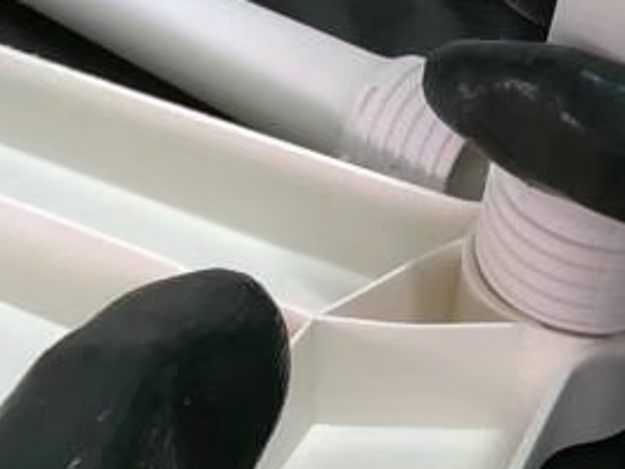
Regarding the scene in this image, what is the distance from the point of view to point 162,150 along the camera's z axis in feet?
0.772

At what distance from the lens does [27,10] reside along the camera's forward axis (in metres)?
0.328

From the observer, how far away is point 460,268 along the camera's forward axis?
0.654 feet

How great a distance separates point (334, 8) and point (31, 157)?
0.157m

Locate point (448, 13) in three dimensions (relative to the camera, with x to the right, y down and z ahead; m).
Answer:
(0.053, -0.086, 0.372)

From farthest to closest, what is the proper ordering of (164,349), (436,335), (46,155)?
1. (46,155)
2. (436,335)
3. (164,349)

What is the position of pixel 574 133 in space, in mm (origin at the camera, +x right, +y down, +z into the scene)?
(40, -16, 146)

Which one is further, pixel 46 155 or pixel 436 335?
pixel 46 155

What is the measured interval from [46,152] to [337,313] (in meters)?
0.100

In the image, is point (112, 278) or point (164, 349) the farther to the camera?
point (112, 278)

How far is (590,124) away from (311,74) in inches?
4.55

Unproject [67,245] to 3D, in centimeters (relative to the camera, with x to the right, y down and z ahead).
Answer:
(-4.7, 0.2, 20.1)

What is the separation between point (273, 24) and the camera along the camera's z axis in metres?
0.267

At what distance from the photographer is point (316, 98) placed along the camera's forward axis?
0.807 ft

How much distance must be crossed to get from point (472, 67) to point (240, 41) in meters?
0.120

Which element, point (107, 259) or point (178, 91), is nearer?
point (107, 259)

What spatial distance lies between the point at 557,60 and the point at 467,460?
0.258ft

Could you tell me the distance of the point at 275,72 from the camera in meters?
0.255

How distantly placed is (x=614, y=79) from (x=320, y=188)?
87mm

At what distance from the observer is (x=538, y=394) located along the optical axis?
184 millimetres

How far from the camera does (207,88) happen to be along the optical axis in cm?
27.2

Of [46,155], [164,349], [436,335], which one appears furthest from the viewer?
[46,155]

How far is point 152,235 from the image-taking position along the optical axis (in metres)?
0.234
